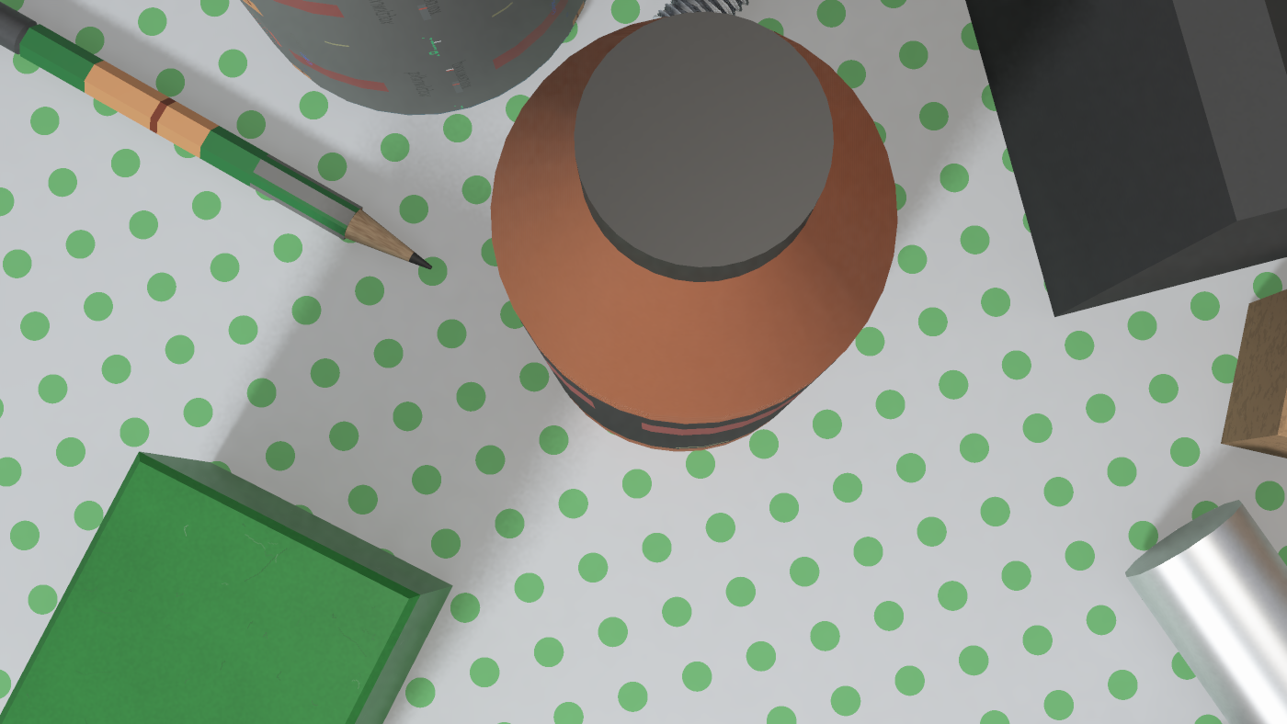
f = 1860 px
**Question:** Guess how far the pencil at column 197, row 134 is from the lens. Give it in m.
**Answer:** 0.379

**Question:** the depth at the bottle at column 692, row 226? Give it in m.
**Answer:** 0.213

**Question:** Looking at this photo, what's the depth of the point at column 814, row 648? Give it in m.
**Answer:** 0.377

